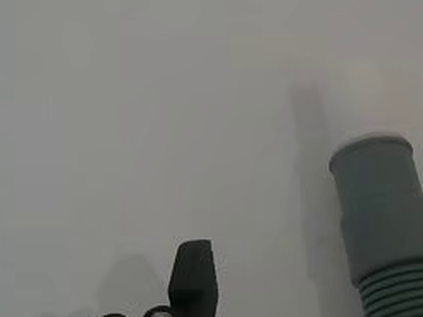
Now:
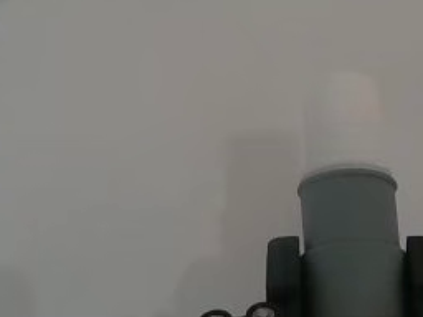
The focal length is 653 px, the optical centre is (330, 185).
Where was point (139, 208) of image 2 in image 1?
[153, 78]
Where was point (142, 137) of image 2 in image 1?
[158, 12]
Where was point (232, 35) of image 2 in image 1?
out of view
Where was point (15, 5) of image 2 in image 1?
out of view
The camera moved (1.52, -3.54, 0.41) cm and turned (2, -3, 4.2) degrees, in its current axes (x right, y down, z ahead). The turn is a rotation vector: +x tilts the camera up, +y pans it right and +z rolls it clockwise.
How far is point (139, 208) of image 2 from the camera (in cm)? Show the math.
In image 1: (153, 78)
Lens distortion: small
Without the rotation = (153, 78) rotated by (-2, 3, -4.2) degrees = (184, 114)
Shift in y = 114 - 208 = -94 px
Pixels from centre = 114 - 185 = -71 px
Depth = (focal length * move down - pixels from centre * move ahead) / shift = (653 * (-3.54) - (-71) * 0.41) / (-94) = (-2311.62 - (-29.11)) / (-94) = -2282.51 / (-94) = 24.3 cm
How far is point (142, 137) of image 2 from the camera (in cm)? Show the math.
In image 1: (158, 12)
Lens distortion: small
Without the rotation = (158, 12) rotated by (-2, 3, -4.2) degrees = (184, 50)
Shift in y = 50 - 137 = -87 px
Pixels from centre = 50 - 185 = -135 px
Depth = (focal length * move down - pixels from centre * move ahead) / shift = (653 * (-3.54) - (-135) * 0.41) / (-87) = (-2311.62 - (-55.35)) / (-87) = -2256.27 / (-87) = 25.9 cm
